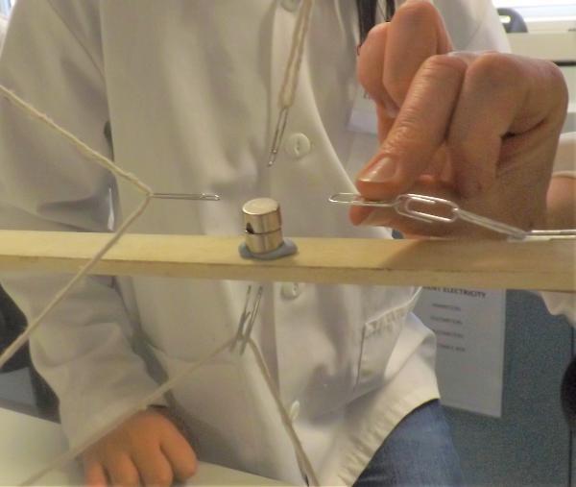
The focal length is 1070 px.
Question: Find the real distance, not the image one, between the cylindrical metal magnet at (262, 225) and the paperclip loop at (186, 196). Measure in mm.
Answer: 48 millimetres

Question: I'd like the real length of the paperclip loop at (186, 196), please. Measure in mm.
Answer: 33 millimetres

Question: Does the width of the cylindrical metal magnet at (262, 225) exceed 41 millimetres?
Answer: no

